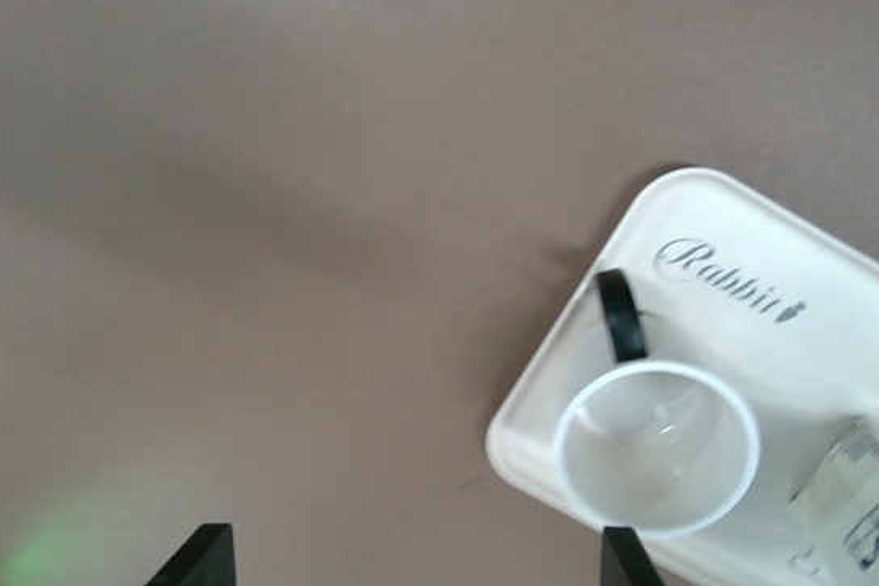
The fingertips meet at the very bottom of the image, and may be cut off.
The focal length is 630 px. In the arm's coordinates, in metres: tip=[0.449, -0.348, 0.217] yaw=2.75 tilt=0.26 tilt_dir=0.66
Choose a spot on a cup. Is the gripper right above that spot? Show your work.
Cup: at (656, 439)
Where the gripper would land: (486, 313)
Error right in the picture ≈ 0.103 m
Error up in the picture ≈ -0.077 m
Picture right, in the arm's axes = (cos(yaw), sin(yaw)) = (cos(2.75), sin(2.75)) = (-0.924, 0.382)
Picture up, in the arm's axes = (-sin(yaw), cos(yaw)) = (-0.382, -0.924)
Move = error right · picture right + error up · picture up = 0.103 · (-0.924, 0.382) + (-0.077) · (-0.382, -0.924) = (-0.066, 0.110) m
New position = tip + move = (0.449, -0.348) + (-0.066, 0.110) = (0.383, -0.238) m
Distance to move = √((-0.066)² + 0.110²) = 0.128 m
Lined up (within 0.02 m)? 0.128 ≥ 0.02, so no
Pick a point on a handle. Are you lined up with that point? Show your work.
Handle: at (614, 289)
Where the gripper would land: (486, 313)
Error right in the picture ≈ 0.068 m
Error up in the picture ≈ 0.029 m
Picture right, in the arm's axes = (cos(yaw), sin(yaw)) = (cos(2.75), sin(2.75)) = (-0.924, 0.382)
Picture up, in the arm's axes = (-sin(yaw), cos(yaw)) = (-0.382, -0.924)
Move = error right · picture right + error up · picture up = 0.068 · (-0.924, 0.382) + 0.029 · (-0.382, -0.924) = (-0.074, -0.001) m
New position = tip + move = (0.449, -0.348) + (-0.074, -0.001) = (0.375, -0.349) m
Distance to move = √((-0.074)² + (-0.001)²) = 0.074 m
Lined up (within 0.02 m)? 0.074 ≥ 0.02, so no
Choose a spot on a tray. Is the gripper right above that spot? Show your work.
Tray: at (828, 341)
Where the gripper would land: (486, 313)
Error right in the picture ≈ 0.194 m
Error up in the picture ≈ -0.012 m
Picture right, in the arm's axes = (cos(yaw), sin(yaw)) = (cos(2.75), sin(2.75)) = (-0.924, 0.382)
Picture up, in the arm's axes = (-sin(yaw), cos(yaw)) = (-0.382, -0.924)
Move = error right · picture right + error up · picture up = 0.194 · (-0.924, 0.382) + (-0.012) · (-0.382, -0.924) = (-0.175, 0.085) m
New position = tip + move = (0.449, -0.348) + (-0.175, 0.085) = (0.274, -0.263) m
Distance to move = √((-0.175)² + 0.085²) = 0.195 m
Lined up (within 0.02 m)? 0.195 ≥ 0.02, so no
